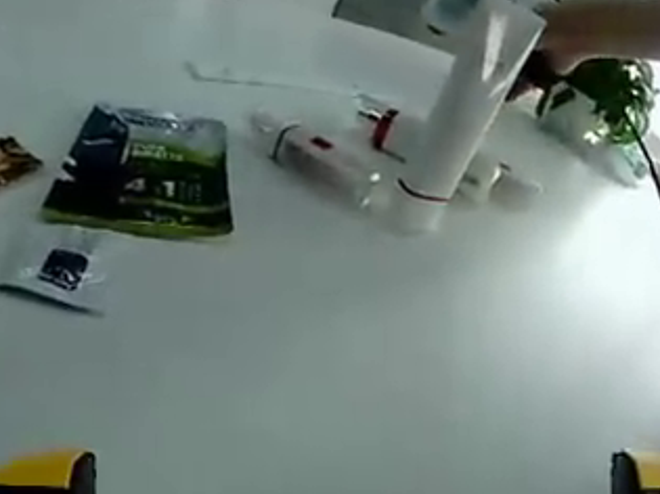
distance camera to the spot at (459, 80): 10.5 inches
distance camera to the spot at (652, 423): 9.8 inches
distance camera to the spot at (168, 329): 7.7 inches
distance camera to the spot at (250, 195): 11.8 inches
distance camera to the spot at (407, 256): 12.1 inches
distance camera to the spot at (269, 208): 11.6 inches
